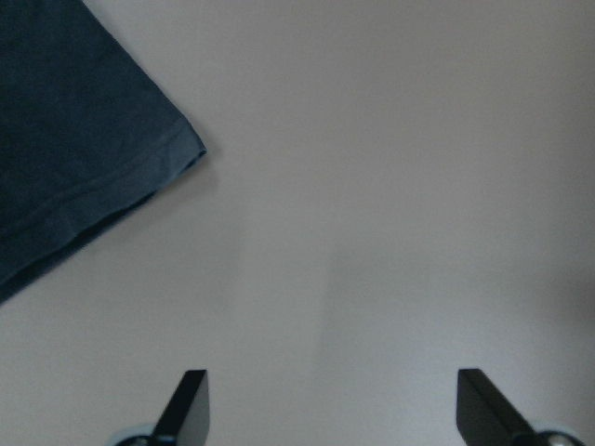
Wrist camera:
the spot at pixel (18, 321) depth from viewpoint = 214 mm
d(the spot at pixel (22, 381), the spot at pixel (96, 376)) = 34 mm
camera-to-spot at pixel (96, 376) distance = 213 mm
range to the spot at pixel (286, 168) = 258 mm
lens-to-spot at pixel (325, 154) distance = 265 mm
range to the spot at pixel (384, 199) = 264 mm
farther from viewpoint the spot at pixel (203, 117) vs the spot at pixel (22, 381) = the spot at pixel (203, 117)
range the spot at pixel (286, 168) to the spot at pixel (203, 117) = 59 mm
